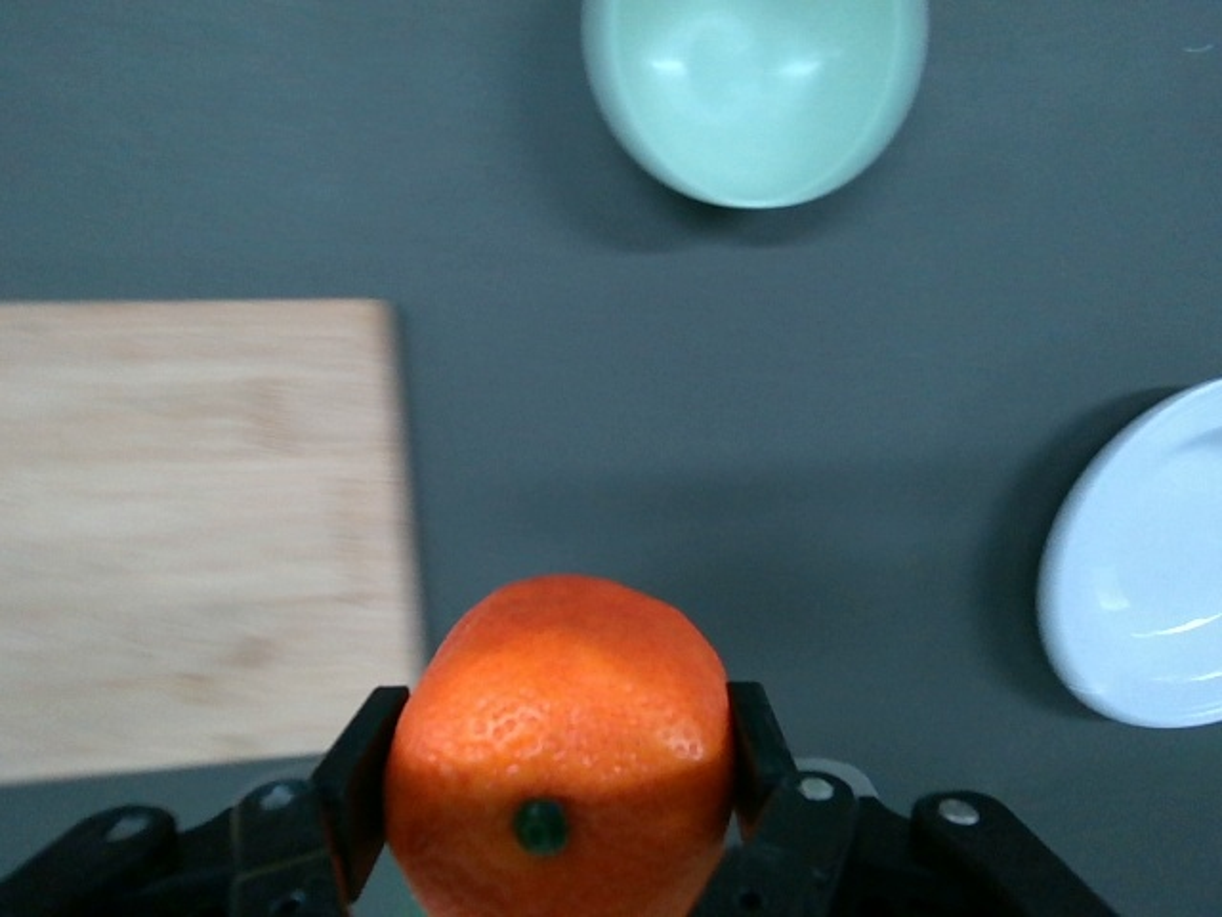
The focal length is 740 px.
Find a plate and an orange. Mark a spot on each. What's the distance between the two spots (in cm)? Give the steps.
Plate: pixel (1131, 572), depth ≈ 45.1 cm
Orange: pixel (562, 763), depth ≈ 11.9 cm
Offset across the image ≈ 32.6 cm
Depth offset = 45.1 − 11.9 = 33.2 cm
Distance = √(offset across the image² + depth offset²) = √(32.6² + 33.2²) = 46.5 cm
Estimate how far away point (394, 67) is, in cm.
33.1
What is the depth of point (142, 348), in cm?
33.3
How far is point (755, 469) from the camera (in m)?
0.405
